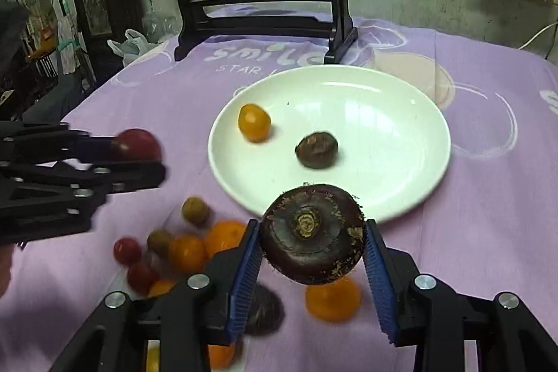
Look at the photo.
- If the lens is focused on the dark brown fruit at column 312, row 228, should I tell the photographer to turn the focus nearer or farther to sharpen the orange at column 336, row 301?
(1) farther
(2) nearer
- 1
- With a dark bar growing down from the image's top, would the dark brown fruit at column 312, row 228 stay uncovered longer than the orange at column 336, row 301?
(1) no
(2) yes
- 1
- If the photo were read like a map with north at the top, which of the orange at column 336, row 301 or the dark brown fruit at column 312, row 228 would be further south?
(1) the orange
(2) the dark brown fruit
- 1
